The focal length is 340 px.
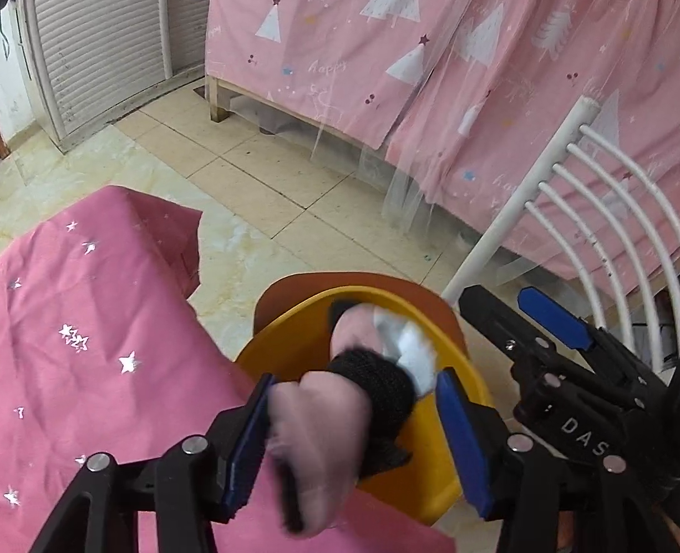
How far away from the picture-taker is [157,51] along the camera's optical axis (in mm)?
1425

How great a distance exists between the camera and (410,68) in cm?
90.4

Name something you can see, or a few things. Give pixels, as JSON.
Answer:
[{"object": "pink star-print tablecloth", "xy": [49, 371]}]

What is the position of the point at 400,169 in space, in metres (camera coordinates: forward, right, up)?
(1.089, 0.200, 0.360)

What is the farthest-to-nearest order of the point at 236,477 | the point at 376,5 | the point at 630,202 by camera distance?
the point at 376,5 → the point at 630,202 → the point at 236,477

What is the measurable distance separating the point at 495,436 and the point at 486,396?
248mm

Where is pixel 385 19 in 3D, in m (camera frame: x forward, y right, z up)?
(0.855, 0.134, 0.823)

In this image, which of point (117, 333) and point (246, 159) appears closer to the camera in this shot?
point (117, 333)

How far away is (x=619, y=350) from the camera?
155mm

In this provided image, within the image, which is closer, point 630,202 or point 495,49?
point 630,202

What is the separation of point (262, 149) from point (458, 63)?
93.1 centimetres

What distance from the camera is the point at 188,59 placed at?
1681 mm

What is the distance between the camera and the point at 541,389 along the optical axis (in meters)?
0.095

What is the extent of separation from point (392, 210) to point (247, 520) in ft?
3.823

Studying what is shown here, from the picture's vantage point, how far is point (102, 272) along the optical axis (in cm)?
18.3

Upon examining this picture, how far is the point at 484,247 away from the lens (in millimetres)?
512

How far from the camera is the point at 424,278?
1.185 meters

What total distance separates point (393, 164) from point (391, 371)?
1077 mm
